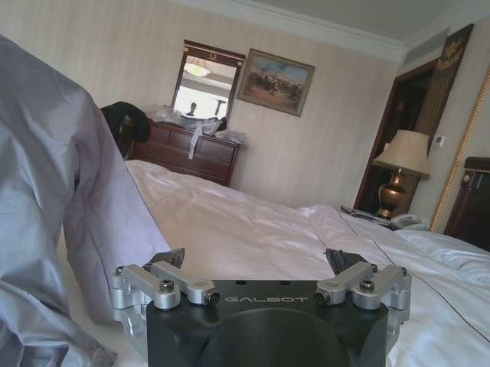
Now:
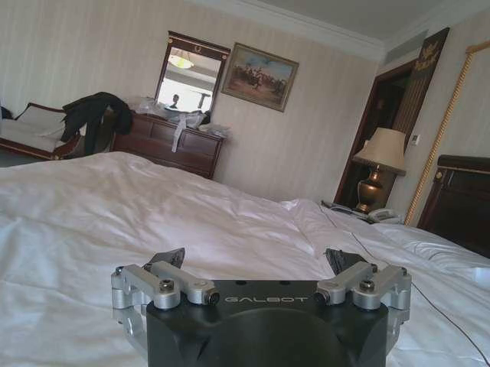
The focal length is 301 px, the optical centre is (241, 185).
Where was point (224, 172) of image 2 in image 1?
[241, 178]
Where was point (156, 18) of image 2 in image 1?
[172, 28]
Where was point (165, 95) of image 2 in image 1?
[181, 103]
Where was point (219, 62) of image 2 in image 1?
[234, 68]
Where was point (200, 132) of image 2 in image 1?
[216, 139]
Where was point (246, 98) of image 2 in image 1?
[262, 103]
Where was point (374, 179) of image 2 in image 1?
[395, 183]
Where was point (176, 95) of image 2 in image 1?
[193, 103]
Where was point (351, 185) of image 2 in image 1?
[372, 190]
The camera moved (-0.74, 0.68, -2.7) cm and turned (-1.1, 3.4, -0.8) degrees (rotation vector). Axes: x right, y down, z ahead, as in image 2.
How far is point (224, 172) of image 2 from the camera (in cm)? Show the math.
Same point in image 1: (241, 178)
Lens distortion: small
Without the rotation = (241, 178) rotated by (1.1, -3.4, 0.8) degrees = (223, 172)
Parallax in x = 223 − 224 = -1 px, too small to triangulate
Depth ≈ 381.7 cm
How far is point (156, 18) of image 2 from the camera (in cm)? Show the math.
Same point in image 1: (172, 28)
Lens distortion: small
Without the rotation = (172, 28) rotated by (1.1, -3.4, 0.8) degrees = (154, 17)
Parallax in x = 154 − 156 = -2 px, too small to triangulate
Depth ≈ 351.2 cm
